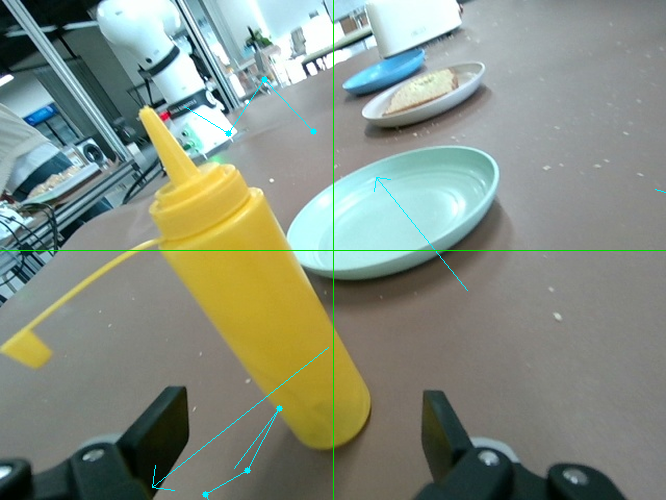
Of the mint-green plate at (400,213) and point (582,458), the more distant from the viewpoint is the mint-green plate at (400,213).
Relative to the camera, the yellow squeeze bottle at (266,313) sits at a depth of 165 mm.
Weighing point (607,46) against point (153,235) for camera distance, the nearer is point (607,46).
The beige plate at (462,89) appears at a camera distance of 557 mm.
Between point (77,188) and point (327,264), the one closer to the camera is point (327,264).
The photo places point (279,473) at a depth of 213 mm.
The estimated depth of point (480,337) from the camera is 232 mm.
